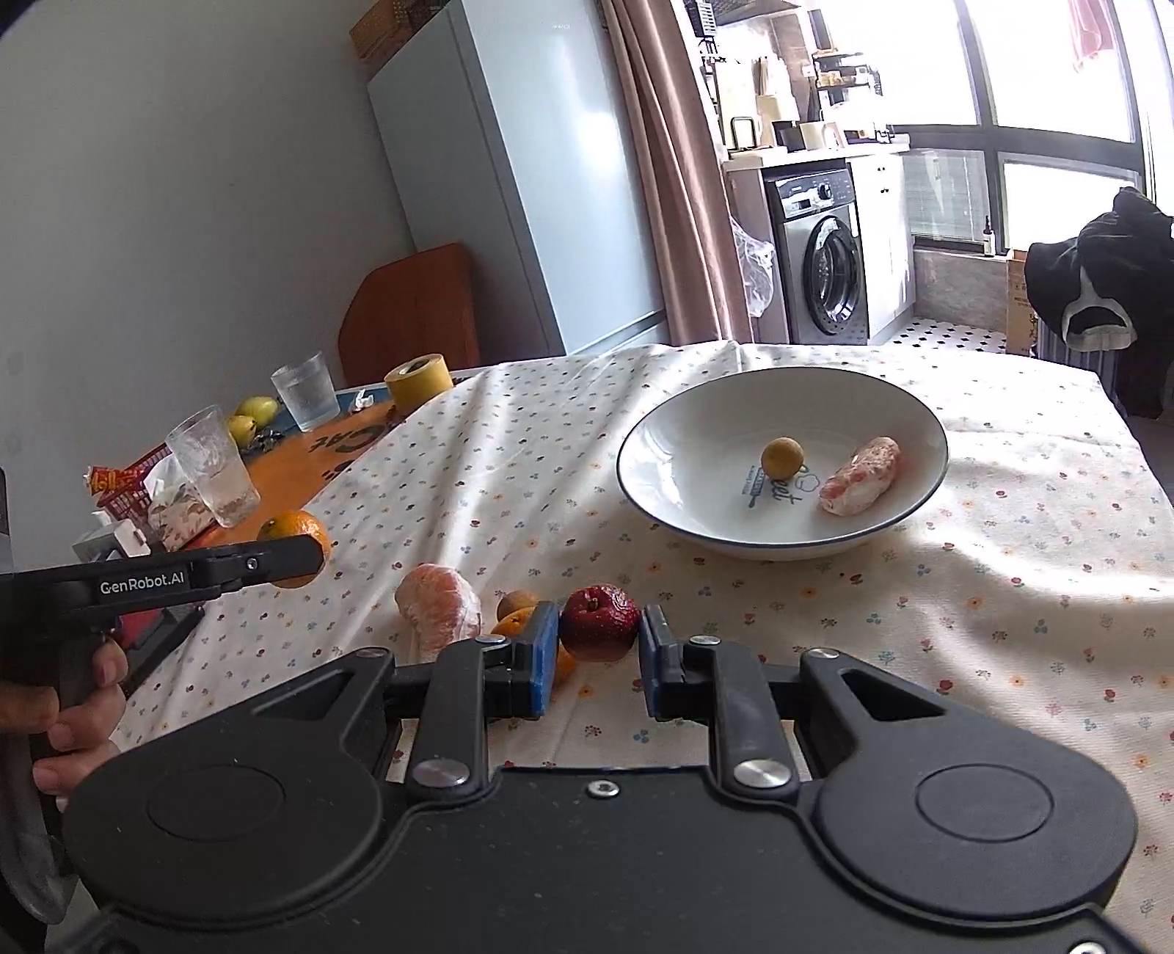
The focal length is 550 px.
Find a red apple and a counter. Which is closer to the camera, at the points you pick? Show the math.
Red apple: at (599, 622), depth ≈ 12.6 cm
Counter: at (953, 588), depth ≈ 23.1 cm
Comparison: 12.6 < 23.1
Answer: red apple
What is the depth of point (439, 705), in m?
0.072
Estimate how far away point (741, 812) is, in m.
0.051
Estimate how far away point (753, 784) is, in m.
0.054
